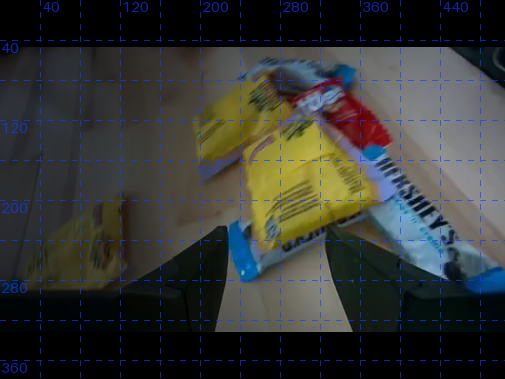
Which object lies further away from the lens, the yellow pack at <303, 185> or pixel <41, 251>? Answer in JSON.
{"value": "pixel <41, 251>"}

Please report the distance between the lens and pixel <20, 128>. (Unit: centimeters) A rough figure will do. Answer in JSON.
{"value_cm": 29}

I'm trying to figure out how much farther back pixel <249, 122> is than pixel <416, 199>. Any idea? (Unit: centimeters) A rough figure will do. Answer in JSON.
{"value_cm": 5}

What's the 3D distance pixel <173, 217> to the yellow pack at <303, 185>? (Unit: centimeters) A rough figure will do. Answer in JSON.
{"value_cm": 10}

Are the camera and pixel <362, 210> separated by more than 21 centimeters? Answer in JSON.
{"value": false}

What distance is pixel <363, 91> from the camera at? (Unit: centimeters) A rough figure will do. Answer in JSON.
{"value_cm": 19}

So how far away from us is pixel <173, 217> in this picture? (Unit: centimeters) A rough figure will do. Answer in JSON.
{"value_cm": 18}

